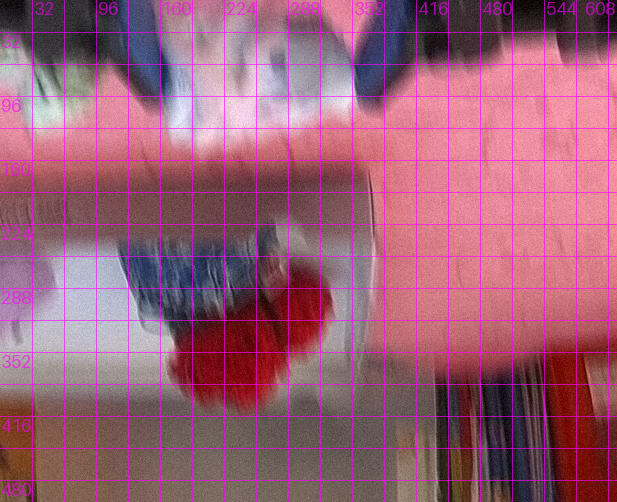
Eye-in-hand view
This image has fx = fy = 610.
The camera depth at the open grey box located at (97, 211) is 25 cm.
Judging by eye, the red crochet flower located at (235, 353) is 28 cm from the camera.
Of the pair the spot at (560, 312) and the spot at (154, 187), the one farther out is the spot at (560, 312).
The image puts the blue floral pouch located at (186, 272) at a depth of 27 cm.
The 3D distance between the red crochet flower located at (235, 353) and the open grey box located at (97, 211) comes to 9 cm.
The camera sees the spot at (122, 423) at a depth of 45 cm.
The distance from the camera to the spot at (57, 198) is 25 cm.
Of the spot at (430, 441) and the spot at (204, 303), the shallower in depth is the spot at (204, 303).
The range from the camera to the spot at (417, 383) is 44 cm.
